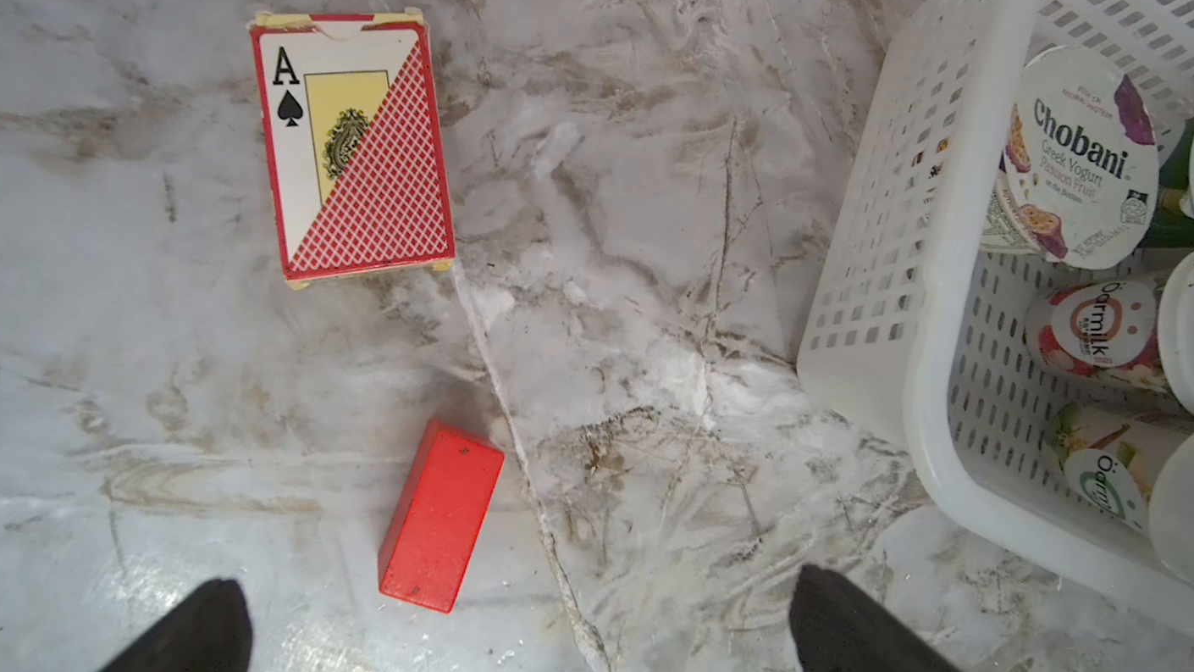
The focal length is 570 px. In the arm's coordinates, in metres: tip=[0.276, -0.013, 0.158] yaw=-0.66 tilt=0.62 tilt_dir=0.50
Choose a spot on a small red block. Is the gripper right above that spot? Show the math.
Small red block: pixel (449, 487)
Spot straight below the gripper: (434, 461)
Error right in the image ≈ 0.005 m
Error up in the image ≈ -0.009 m
Image right, in the arm's axes = (cos(yaw), sin(yaw)) = (cos(-0.66), sin(-0.66)) = (0.790, -0.613)
Image up, in the arm's axes = (-sin(yaw), cos(yaw)) = (0.613, 0.790)
Move = error right × image right + error up × image up = 0.005 × (0.790, -0.613) + (-0.009) × (0.613, 0.790) = (-0.002, -0.010) m
Goal = tip + move = (0.276, -0.013) + (-0.002, -0.010) = (0.274, -0.023) m
Distance to move = √((-0.002)² + (-0.010)²) = 0.010 m
Lined up (within 0.02 m)? 0.010 < 0.02, so yes
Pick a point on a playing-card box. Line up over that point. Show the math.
Playing-card box: pixel (347, 78)
Spot straight below the gripper: (434, 461)
Error right in the image ≈ -0.035 m
Error up in the image ≈ 0.133 m
Image right, in the arm's axes = (cos(yaw), sin(yaw)) = (cos(-0.66), sin(-0.66)) = (0.790, -0.613)
Image up, in the arm's axes = (-sin(yaw), cos(yaw)) = (0.613, 0.790)
Move = error right × image right + error up × image up = -0.035 × (0.790, -0.613) + 0.133 × (0.613, 0.790) = (0.054, 0.127) m
Goal = tip + move = (0.276, -0.013) + (0.054, 0.127) = (0.330, 0.114) m
Distance to move = √(0.054² + 0.127²) = 0.138 m
Lined up before moving (within 0.02 m)? 0.138 ≥ 0.02, so no
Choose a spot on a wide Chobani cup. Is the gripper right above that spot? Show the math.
Wide Chobani cup: pixel (1075, 184)
Spot straight below the gripper: (434, 461)
Error right in the image ≈ 0.266 m
Error up in the image ≈ 0.104 m
Image right, in the arm's axes = (cos(yaw), sin(yaw)) = (cos(-0.66), sin(-0.66)) = (0.790, -0.613)
Image up, in the arm's axes = (-sin(yaw), cos(yaw)) = (0.613, 0.790)
Move = error right × image right + error up × image up = 0.266 × (0.790, -0.613) + 0.104 × (0.613, 0.790) = (0.274, -0.081) m
Goal = tip + move = (0.276, -0.013) + (0.274, -0.081) = (0.550, -0.094) m
Distance to move = √(0.274² + (-0.081)²) = 0.286 m
Lined up (within 0.02 m)? 0.286 ≥ 0.02, so no
